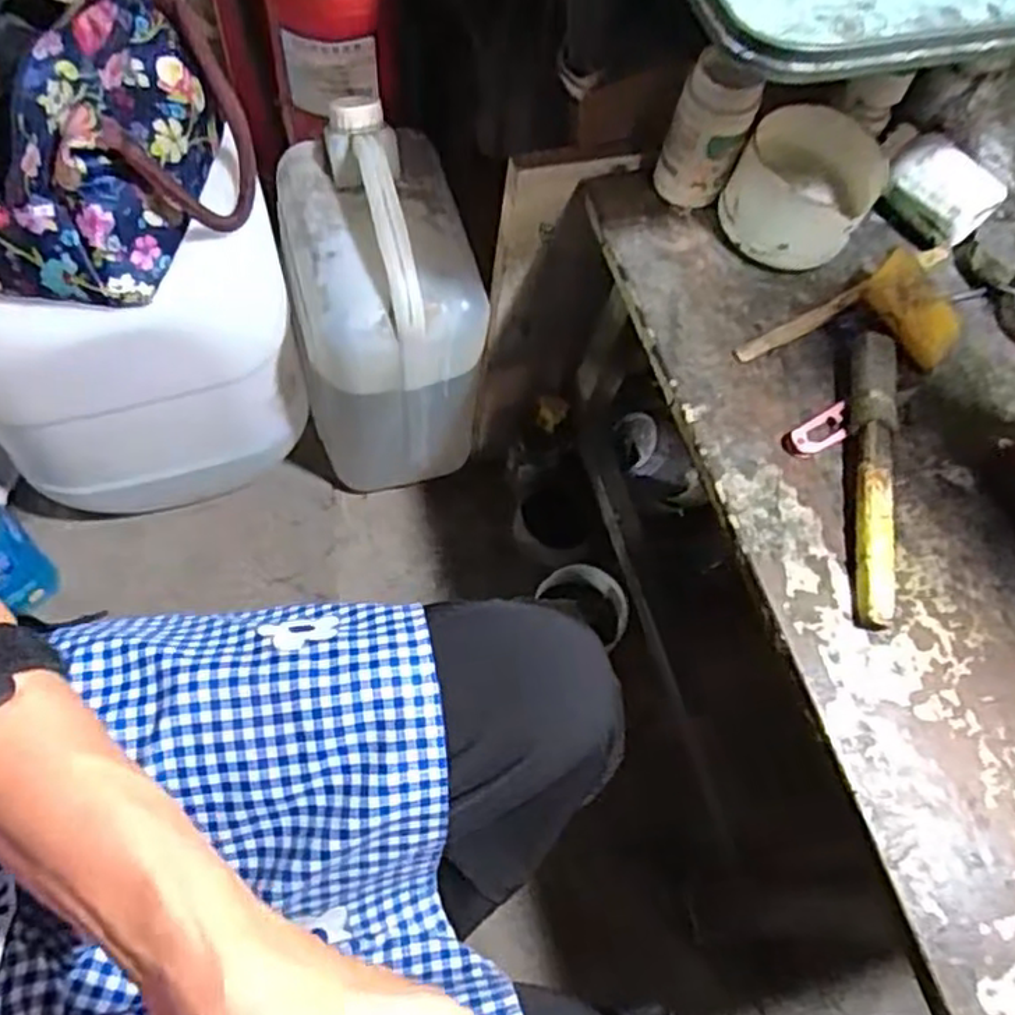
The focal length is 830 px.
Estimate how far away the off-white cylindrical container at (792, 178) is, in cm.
56.4
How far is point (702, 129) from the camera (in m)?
0.530
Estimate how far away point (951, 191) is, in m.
0.551
